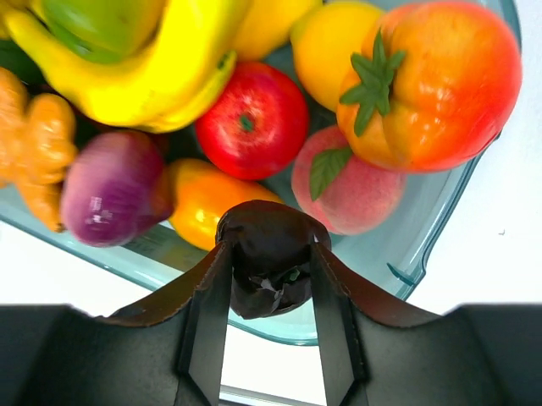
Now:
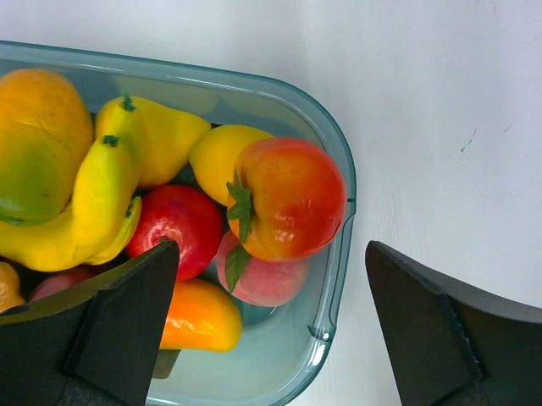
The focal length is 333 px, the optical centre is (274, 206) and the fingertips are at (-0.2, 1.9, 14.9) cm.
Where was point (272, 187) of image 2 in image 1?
[440, 54]
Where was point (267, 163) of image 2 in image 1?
[440, 18]
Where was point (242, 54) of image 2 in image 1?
out of view
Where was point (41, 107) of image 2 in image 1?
out of view
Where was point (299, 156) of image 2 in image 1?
[486, 17]
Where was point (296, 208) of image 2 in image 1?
[465, 90]
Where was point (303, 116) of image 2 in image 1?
out of view
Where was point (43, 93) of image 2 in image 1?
out of view
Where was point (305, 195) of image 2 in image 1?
[481, 74]
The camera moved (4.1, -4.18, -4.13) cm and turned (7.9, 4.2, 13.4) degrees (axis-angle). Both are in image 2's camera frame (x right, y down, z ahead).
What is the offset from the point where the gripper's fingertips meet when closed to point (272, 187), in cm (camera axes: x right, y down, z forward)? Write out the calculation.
In image 1: (440, 54)
Lens distortion: small
Corrected for the turn = (440, 54) rotated by (-7.9, -4.2, -13.4) degrees = (372, 81)
Disparity in y = 81 - 187 = -106 px
Pixels from centre = 81 - 206 = -125 px
Depth = (focal length * move down - pixels from centre * move ahead) / disparity = (333 * (-4.18) - (-125) * (-4.13)) / (-106) = (-1391.94 - 516.25) / (-106) = -1908.19 / (-106) = 18.0 cm
Right of the camera = (x - centre x) * depth / focal length = (272 - 274) * 18.0 / 333 = -0.1 cm
Down from the camera = (y - centre y) * depth / focal length = (187 - 206) * 18.0 / 333 = -1.0 cm
From the fingertips = (right, down, depth) - fingertips = (-0.1, -1.0, 18.0) - (-0.2, 1.9, 14.9) = (0.1, -2.9, 3.1) cm
Would closing now pinch that exact spot? no
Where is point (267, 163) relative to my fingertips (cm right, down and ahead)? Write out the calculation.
In image 1: (440, 18)
Lens distortion: small
Corrected for the turn = (440, 18) rotated by (-7.9, -4.2, -13.4) degrees = (363, 52)
Disparity in y = 52 - 163 = -111 px
Pixels from centre = 52 - 206 = -154 px
Depth = (focal length * move down - pixels from centre * move ahead) / disparity = (333 * (-4.18) - (-154) * (-4.13)) / (-111) = (-1391.94 - 636.02) / (-111) = -2027.96 / (-111) = 18.3 cm
Right of the camera = (x - centre x) * depth / focal length = (267 - 274) * 18.3 / 333 = -0.4 cm
Down from the camera = (y - centre y) * depth / focal length = (163 - 206) * 18.3 / 333 = -2.4 cm
From the fingertips = (right, down, depth) - fingertips = (-0.4, -2.4, 18.3) - (-0.2, 1.9, 14.9) = (-0.2, -4.3, 3.4) cm
Would closing now pinch that exact spot? no
